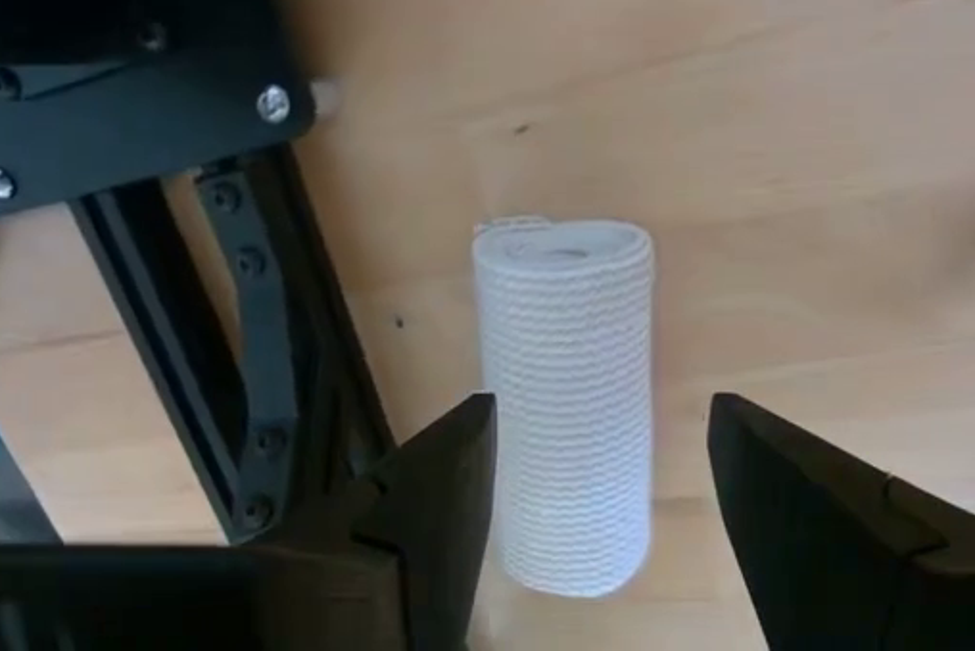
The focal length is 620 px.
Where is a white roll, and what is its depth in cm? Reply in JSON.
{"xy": [565, 275], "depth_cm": 15.2}
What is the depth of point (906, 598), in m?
0.06
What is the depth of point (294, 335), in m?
0.19
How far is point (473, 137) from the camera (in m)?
0.18
